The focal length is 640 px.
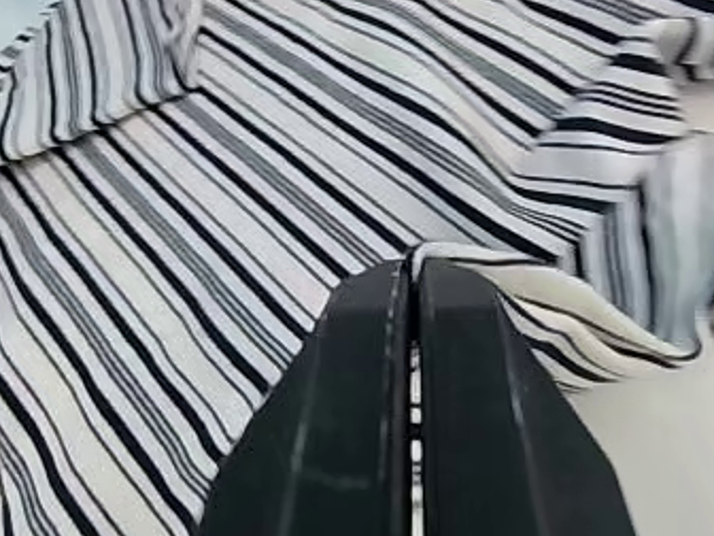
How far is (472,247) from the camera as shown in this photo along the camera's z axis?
7.12 inches

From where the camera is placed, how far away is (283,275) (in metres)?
0.210

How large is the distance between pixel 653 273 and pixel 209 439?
132 millimetres

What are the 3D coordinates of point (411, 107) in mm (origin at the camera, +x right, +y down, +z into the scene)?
(18, -54, 217)

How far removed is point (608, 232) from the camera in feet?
0.543

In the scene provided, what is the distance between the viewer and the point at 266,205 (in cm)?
22.4

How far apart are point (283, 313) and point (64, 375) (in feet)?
0.262

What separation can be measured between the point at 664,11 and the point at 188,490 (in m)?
0.203

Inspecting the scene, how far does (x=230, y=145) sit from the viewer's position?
0.241 metres

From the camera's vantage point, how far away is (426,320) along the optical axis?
76mm

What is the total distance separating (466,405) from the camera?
6.4cm

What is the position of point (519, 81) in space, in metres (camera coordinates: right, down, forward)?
(0.052, -0.059, 0.203)

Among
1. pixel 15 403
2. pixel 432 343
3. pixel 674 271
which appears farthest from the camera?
pixel 15 403

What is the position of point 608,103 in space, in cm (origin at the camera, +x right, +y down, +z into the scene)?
(7.4, -4.8, 18.6)

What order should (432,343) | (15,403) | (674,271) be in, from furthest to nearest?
(15,403) > (674,271) > (432,343)

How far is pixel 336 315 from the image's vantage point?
3.02 inches

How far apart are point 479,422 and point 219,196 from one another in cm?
18.5

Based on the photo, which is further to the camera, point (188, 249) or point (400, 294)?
point (188, 249)

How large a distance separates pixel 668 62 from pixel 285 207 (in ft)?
0.421

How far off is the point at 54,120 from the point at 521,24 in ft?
0.640

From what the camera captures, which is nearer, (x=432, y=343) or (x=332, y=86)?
(x=432, y=343)

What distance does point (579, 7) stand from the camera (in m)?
0.209

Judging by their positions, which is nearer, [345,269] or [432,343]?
[432,343]
